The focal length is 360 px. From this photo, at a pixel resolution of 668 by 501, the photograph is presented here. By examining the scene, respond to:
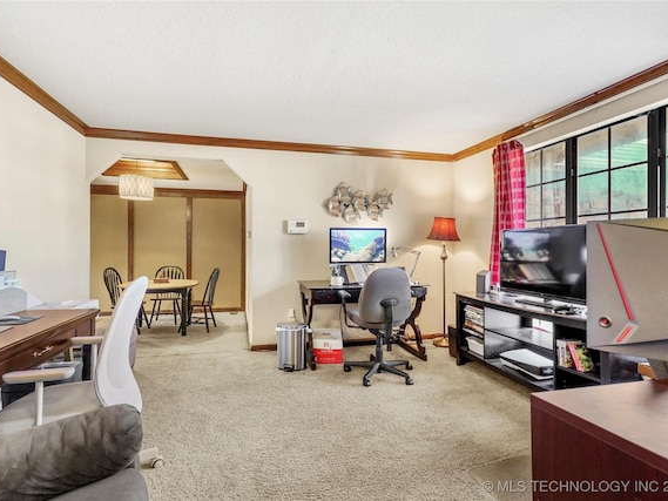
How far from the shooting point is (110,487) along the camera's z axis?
2.96 feet

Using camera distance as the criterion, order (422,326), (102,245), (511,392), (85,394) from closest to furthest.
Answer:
1. (85,394)
2. (511,392)
3. (422,326)
4. (102,245)

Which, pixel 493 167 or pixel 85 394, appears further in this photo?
pixel 493 167

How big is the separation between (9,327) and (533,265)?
3357 mm

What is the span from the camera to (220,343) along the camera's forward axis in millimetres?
4278

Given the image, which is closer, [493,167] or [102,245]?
[493,167]

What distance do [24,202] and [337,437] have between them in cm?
263

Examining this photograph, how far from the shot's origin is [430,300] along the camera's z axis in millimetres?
4498

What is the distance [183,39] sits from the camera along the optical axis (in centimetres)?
198

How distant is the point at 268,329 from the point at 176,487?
2.30 m

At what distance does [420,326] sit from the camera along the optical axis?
4482mm

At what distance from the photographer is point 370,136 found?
3.76m

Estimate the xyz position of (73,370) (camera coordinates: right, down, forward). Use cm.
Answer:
(-101, 46, 135)

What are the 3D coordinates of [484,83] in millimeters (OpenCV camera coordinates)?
(1058, -1177, 2572)

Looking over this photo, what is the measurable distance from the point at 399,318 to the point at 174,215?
15.7 feet

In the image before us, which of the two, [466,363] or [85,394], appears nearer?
[85,394]

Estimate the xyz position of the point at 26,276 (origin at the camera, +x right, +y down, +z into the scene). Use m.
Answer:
(-2.18, 0.18, 2.46)

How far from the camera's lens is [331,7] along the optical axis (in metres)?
1.75

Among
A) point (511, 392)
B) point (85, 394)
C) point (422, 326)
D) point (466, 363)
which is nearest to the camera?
point (85, 394)

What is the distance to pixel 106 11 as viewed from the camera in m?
1.72

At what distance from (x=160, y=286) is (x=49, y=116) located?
7.35 feet

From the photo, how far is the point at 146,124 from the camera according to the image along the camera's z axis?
3.34m

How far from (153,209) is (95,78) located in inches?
160
